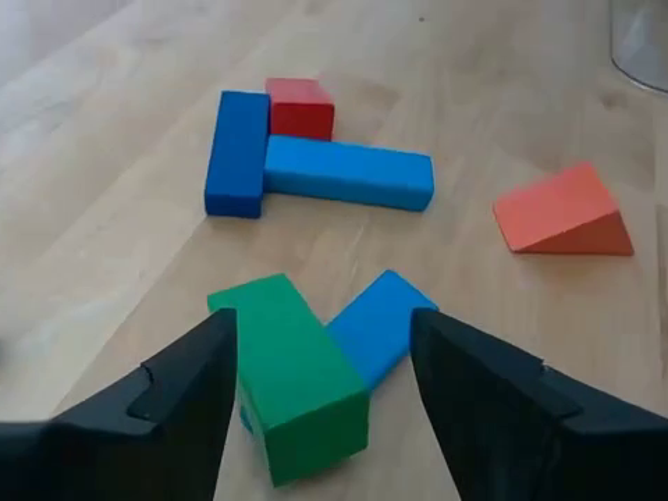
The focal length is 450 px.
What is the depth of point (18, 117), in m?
0.226
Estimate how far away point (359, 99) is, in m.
0.256
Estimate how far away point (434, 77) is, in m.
0.275
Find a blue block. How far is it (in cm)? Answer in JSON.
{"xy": [322, 169], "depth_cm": 19.9}
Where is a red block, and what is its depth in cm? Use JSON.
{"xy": [304, 110], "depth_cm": 21.0}
